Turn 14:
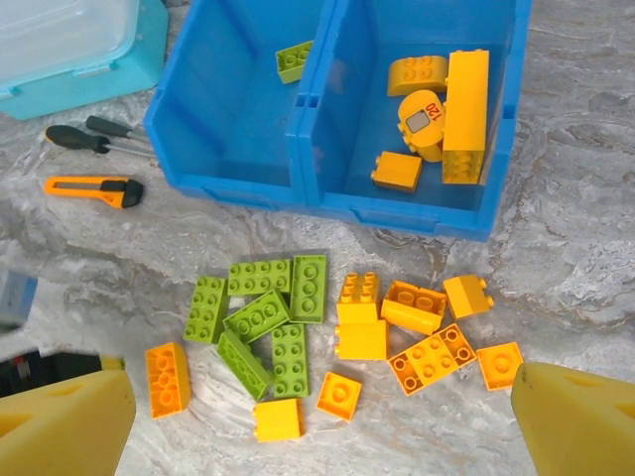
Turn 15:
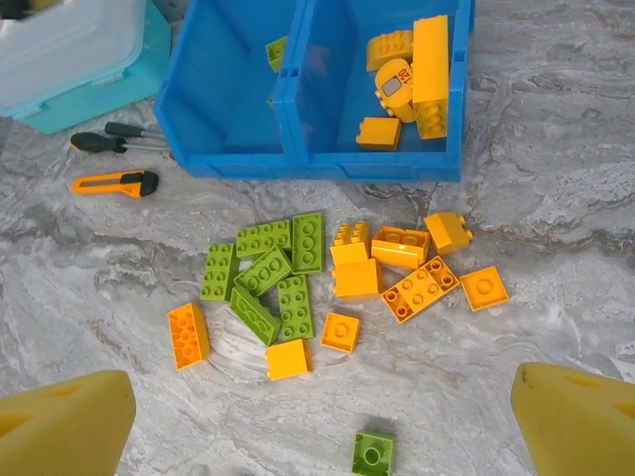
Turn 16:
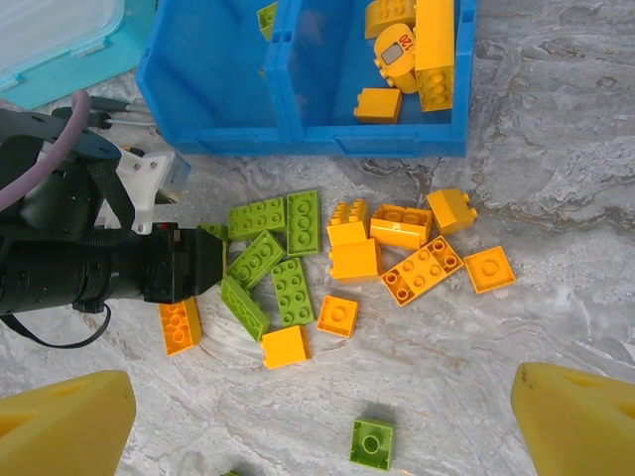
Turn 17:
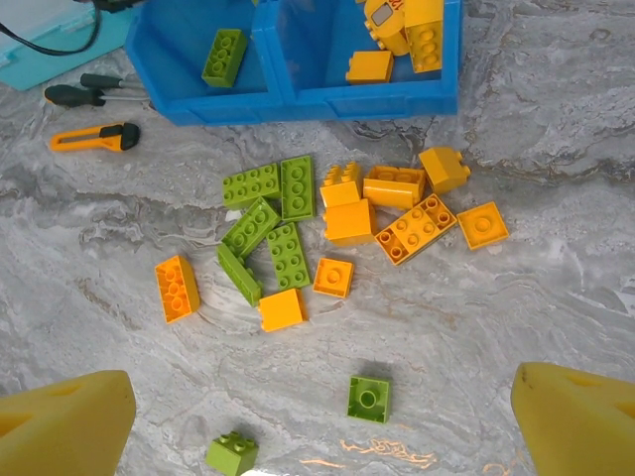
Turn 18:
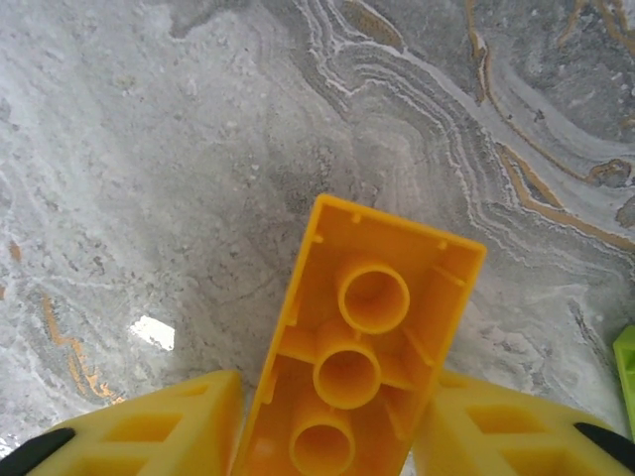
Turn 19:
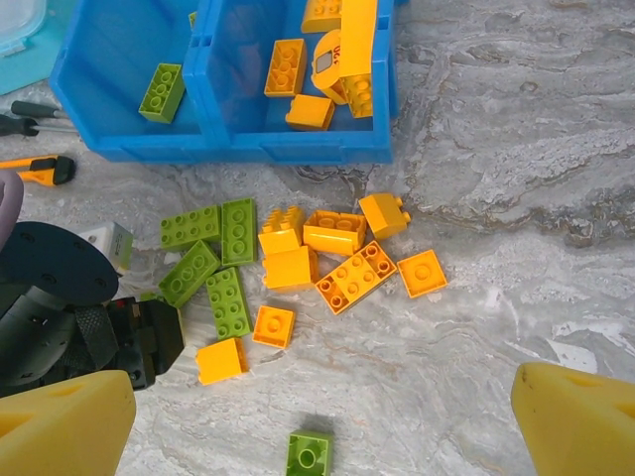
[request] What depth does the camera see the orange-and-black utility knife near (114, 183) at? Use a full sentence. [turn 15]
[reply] The distance from the camera to the orange-and-black utility knife near (114, 183) comes out to 531 millimeters.
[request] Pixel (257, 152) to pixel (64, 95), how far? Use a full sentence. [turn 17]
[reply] The segment joining pixel (257, 152) and pixel (64, 95) has a length of 317 millimeters.
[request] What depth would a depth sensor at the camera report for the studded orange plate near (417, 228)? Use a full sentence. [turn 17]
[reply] In camera coordinates, the studded orange plate near (417, 228) has a depth of 326 millimeters.
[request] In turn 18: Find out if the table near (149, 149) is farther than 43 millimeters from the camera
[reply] Yep.
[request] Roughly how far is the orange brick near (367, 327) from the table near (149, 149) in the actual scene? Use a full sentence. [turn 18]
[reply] The segment joining the orange brick near (367, 327) and the table near (149, 149) has a length of 62 millimeters.
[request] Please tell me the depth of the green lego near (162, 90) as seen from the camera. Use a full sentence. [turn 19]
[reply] Relative to the camera, the green lego near (162, 90) sits at a depth of 433 millimeters.
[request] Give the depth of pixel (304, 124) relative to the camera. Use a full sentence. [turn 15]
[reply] From where the picture was taken, pixel (304, 124) is about 363 millimeters away.
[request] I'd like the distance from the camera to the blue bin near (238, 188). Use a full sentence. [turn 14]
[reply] The blue bin near (238, 188) has a depth from the camera of 365 millimeters.
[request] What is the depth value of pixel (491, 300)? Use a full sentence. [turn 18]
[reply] The estimated depth of pixel (491, 300) from the camera is 94 millimeters.
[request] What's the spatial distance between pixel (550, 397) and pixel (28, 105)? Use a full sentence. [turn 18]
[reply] Pixel (28, 105) lies at a distance from pixel (550, 397) of about 143 millimeters.
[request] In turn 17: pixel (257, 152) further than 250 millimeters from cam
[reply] Yep.
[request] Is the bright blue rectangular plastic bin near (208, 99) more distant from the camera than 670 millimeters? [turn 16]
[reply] Nope.
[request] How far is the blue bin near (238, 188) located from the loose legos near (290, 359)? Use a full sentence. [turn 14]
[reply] The vector from the blue bin near (238, 188) to the loose legos near (290, 359) has a length of 164 millimeters.
